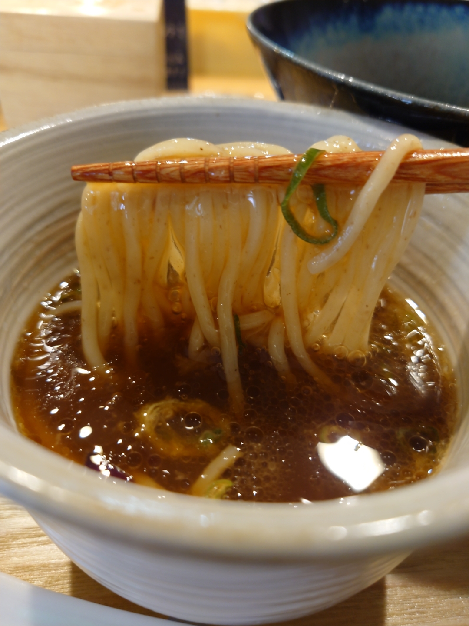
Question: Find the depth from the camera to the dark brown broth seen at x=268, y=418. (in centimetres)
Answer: Depth: 13.8 cm.

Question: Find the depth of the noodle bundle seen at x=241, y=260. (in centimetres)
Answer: Depth: 14.2 cm.

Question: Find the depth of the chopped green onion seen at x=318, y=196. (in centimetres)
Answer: Depth: 13.0 cm.

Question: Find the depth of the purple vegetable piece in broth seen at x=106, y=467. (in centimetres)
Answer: Depth: 12.8 cm.

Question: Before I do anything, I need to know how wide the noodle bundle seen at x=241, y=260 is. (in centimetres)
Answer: I'd estimate 7.0 cm.

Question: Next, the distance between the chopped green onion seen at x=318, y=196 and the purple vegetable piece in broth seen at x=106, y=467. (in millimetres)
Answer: Roughly 67 mm.

